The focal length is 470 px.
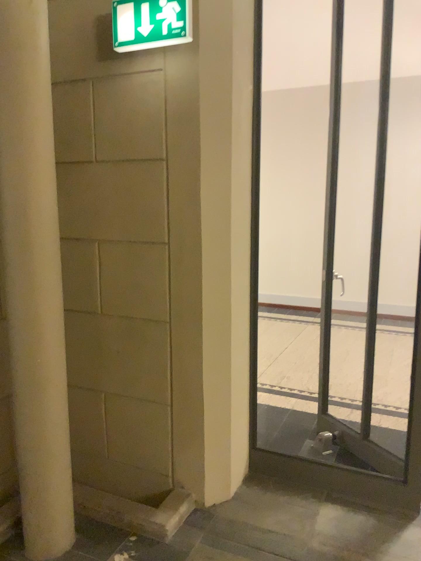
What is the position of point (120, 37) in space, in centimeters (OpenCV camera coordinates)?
(-39, -105, 206)

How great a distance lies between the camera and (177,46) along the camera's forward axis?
2.05 m

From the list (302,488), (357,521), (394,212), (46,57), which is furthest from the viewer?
(394,212)

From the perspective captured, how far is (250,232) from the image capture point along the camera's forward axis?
241 cm

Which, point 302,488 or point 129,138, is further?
point 302,488

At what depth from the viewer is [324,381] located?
2.60 m

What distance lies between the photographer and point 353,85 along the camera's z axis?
10.5 ft

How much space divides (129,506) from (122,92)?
1.98 meters

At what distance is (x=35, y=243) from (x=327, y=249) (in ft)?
5.88

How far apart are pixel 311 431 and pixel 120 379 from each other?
4.11ft

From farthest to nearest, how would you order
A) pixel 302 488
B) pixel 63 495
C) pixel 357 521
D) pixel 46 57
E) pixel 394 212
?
pixel 394 212 → pixel 302 488 → pixel 357 521 → pixel 63 495 → pixel 46 57

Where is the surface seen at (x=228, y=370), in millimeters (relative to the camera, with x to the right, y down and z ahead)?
(91, 474, 2299)

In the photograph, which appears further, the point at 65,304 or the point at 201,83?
the point at 65,304

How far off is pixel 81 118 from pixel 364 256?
2129mm

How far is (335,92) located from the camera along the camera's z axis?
2725 mm

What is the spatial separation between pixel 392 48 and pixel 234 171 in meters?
1.64

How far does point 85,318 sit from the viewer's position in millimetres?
2477

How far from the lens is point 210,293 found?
2.20m

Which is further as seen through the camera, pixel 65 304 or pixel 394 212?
pixel 394 212

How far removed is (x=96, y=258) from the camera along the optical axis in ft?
7.84

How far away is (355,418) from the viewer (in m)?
3.41

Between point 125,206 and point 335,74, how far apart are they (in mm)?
1490

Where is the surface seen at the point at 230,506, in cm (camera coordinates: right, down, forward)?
(10, 117, 234)
